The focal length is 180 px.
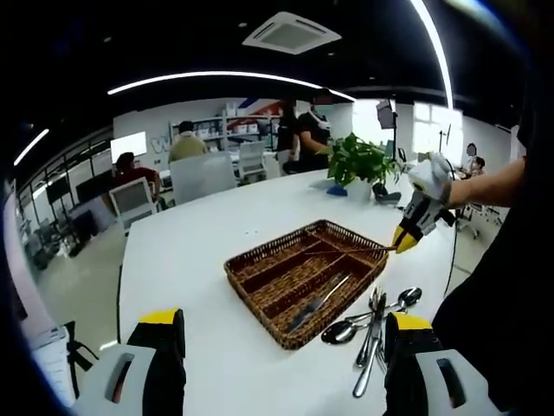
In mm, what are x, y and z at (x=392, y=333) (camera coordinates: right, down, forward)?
(58, 60, 76)

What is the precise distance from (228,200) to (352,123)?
5505 millimetres

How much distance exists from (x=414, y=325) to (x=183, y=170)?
1.300m

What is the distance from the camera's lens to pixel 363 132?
4.702m

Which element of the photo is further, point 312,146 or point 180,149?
point 180,149

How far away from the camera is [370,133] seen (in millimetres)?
4509

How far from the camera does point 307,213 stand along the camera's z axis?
74.8cm

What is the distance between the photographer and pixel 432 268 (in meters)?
0.404

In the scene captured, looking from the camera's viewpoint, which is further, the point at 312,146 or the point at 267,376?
the point at 312,146

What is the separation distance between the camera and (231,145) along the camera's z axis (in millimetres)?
4411

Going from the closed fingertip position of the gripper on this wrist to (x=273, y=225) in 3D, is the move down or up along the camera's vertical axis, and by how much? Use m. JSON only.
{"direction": "up", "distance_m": 0.046}

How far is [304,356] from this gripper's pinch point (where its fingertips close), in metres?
0.213

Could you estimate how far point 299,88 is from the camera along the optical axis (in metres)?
4.592

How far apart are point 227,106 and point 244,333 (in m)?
4.996

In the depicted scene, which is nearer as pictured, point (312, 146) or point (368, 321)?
point (368, 321)

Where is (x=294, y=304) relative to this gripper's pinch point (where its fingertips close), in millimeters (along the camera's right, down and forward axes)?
(16, 113, 224)

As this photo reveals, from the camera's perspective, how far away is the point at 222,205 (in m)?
0.874

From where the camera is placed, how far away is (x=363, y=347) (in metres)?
0.246

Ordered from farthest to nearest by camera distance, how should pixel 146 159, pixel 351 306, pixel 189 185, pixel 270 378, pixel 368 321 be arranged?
pixel 146 159
pixel 189 185
pixel 351 306
pixel 368 321
pixel 270 378

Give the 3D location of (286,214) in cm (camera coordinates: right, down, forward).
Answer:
(-0.8, -4.1, 74.8)

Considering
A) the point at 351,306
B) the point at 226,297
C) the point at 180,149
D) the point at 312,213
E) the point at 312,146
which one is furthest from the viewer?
the point at 180,149

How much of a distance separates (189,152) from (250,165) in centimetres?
106.5

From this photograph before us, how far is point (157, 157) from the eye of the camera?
11.567 ft

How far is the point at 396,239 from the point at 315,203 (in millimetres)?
547

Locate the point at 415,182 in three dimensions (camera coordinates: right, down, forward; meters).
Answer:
(0.233, -0.077, 0.270)

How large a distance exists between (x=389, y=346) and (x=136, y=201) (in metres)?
2.149

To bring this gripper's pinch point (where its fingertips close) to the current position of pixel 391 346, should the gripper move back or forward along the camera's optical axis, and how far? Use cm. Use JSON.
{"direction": "back", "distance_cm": 5.7}
